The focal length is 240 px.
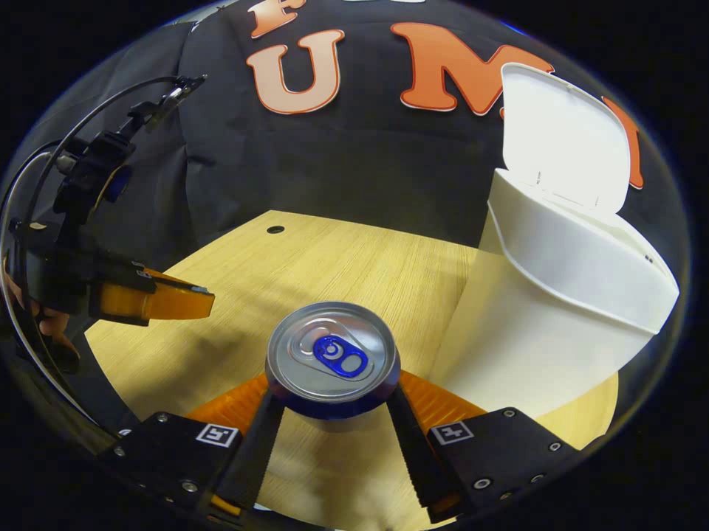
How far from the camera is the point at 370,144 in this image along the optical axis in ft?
1.617

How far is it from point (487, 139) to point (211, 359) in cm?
68.2

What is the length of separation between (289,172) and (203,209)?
1.073 ft

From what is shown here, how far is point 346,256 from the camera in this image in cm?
54.9

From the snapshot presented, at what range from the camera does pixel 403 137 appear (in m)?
0.447

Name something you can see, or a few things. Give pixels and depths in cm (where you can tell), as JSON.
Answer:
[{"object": "blue pop can", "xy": [333, 358], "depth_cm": 9.9}, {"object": "white bin", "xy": [558, 302]}]

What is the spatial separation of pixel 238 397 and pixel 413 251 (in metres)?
0.525

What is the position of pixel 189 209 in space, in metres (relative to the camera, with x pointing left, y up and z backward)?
(0.549, 0.221, -0.635)

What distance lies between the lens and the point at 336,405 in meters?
0.085

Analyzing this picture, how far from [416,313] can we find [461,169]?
36.2 cm

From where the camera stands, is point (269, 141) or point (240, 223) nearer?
point (269, 141)

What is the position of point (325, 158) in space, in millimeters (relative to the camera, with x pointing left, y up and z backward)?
(71, 323, -568)

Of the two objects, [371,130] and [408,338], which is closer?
[408,338]

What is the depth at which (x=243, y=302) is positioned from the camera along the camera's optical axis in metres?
0.408

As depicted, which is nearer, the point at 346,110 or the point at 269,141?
the point at 346,110

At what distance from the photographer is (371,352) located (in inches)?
4.03

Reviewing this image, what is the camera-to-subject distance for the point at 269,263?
51.7 cm

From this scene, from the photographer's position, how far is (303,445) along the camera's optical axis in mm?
197
